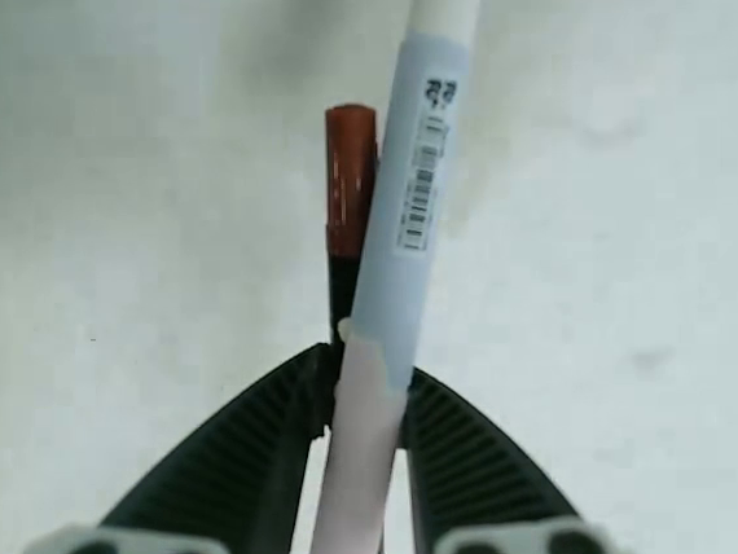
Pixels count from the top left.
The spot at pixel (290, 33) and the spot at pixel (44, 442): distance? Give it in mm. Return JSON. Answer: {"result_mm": 163}
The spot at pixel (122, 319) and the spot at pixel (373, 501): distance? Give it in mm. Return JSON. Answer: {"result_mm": 107}
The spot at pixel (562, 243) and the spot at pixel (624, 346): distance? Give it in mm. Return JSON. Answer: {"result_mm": 40}
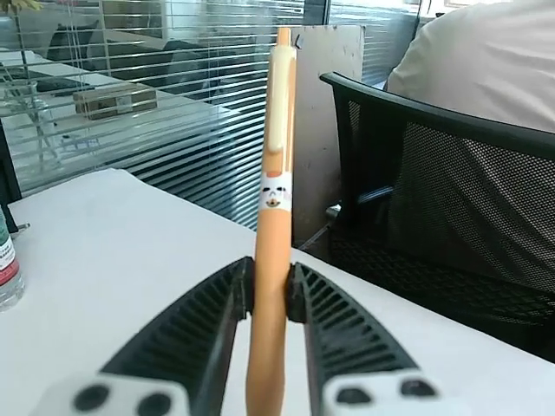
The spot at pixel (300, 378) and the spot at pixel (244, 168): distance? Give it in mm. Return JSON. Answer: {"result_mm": 783}
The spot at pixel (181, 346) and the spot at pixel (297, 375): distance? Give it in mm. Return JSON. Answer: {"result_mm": 322}
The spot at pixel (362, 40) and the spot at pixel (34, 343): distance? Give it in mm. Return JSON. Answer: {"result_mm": 1169}
